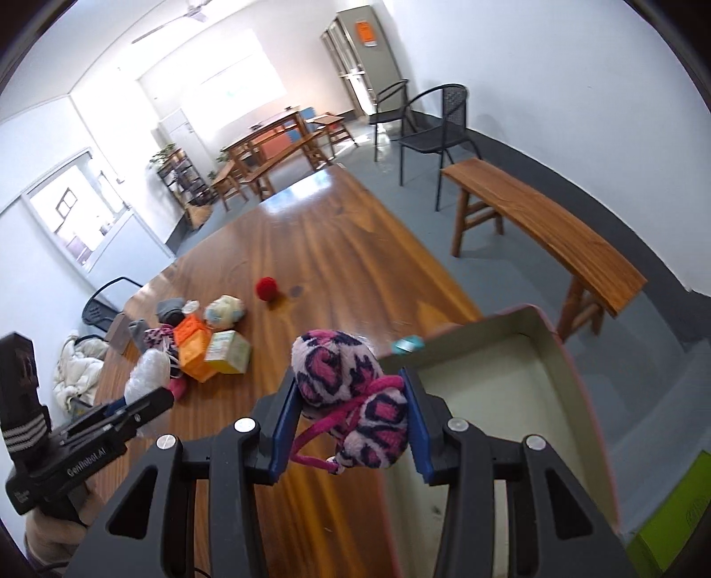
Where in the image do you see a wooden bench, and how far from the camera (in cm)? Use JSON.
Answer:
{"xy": [542, 230], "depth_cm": 70.6}

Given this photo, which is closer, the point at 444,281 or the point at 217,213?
the point at 444,281

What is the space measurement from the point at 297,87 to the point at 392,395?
4830mm

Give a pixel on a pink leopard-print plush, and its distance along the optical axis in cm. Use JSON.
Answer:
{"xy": [350, 391], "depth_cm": 9.7}

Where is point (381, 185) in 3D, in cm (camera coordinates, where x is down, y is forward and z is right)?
(-97.9, 212.7, 26.5)

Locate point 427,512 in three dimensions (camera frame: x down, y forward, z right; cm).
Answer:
(19.0, 18.6, 7.0)

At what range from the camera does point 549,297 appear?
1030 millimetres

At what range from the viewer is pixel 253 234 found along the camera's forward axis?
0.67 meters

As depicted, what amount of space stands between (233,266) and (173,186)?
12.433ft

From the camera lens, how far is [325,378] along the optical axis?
0.308 ft

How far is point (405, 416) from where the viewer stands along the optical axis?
3.68 inches

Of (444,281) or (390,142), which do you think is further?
(390,142)

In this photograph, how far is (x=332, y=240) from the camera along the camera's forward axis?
506mm

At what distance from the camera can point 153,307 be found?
67.0 centimetres

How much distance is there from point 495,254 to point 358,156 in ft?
6.86

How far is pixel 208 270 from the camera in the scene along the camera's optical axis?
0.64 m

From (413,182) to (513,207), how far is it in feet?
4.35

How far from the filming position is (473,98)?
1490 mm

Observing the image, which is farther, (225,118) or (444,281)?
(225,118)
